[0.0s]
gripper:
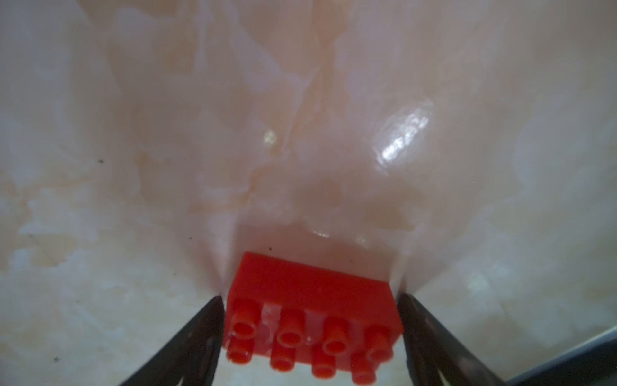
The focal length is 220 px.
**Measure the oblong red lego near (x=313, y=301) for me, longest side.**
6.1cm

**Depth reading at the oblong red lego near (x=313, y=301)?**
7.7cm

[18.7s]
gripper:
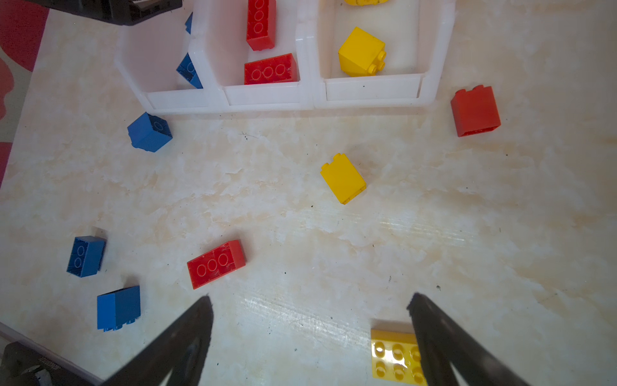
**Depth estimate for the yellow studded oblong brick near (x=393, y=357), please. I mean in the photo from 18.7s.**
20.0cm

